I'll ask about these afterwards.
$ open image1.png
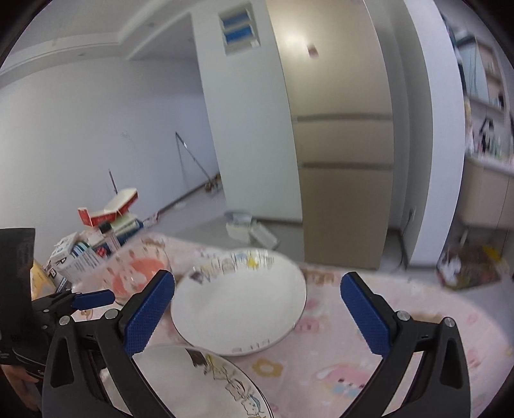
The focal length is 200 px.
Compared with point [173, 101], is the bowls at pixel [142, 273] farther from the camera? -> no
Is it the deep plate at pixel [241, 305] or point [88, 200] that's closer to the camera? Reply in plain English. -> When the deep plate at pixel [241, 305] and point [88, 200] are compared by distance to the camera, the closer is the deep plate at pixel [241, 305].
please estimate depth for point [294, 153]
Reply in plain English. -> The distance between the camera and point [294, 153] comes out to 1.52 metres.
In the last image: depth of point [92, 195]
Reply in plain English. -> Measured from the camera, point [92, 195] is 1.72 metres away.
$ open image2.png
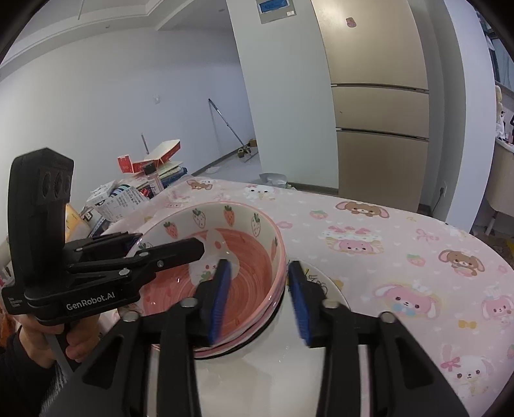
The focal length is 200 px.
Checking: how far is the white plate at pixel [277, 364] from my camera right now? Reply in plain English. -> The distance between the lens and the white plate at pixel [277, 364] is 0.14 metres.
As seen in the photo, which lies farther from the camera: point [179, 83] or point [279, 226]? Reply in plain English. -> Between point [179, 83] and point [279, 226], the object deeper in the scene is point [179, 83].
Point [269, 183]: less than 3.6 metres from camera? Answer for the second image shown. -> yes
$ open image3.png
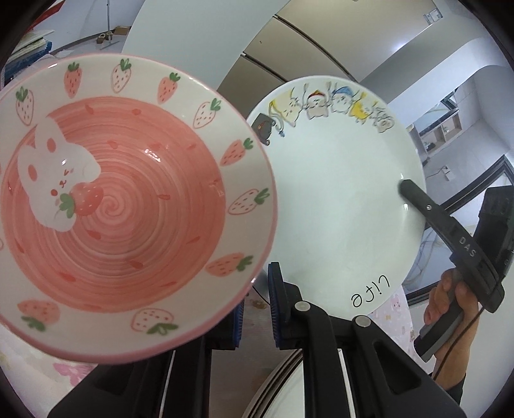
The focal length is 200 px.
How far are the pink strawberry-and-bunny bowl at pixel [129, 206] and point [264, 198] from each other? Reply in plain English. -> Taking depth into account, the pink strawberry-and-bunny bowl at pixel [129, 206] and point [264, 198] are 0.07 metres apart.
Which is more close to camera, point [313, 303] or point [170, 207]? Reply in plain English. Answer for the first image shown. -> Of point [313, 303] and point [170, 207], the lower depth value goes to point [313, 303].
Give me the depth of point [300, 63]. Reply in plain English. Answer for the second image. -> Point [300, 63] lies at roughly 1.25 metres from the camera.
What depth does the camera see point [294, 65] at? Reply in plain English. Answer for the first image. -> From the lens, point [294, 65] is about 0.75 metres away.
